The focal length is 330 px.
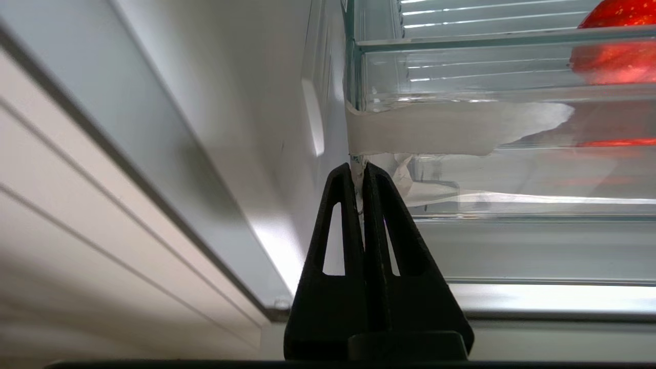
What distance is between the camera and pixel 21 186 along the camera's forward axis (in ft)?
0.603

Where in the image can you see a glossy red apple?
(617, 48)

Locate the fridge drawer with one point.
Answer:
(487, 77)

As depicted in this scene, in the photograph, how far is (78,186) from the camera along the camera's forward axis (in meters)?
0.185

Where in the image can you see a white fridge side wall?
(246, 128)
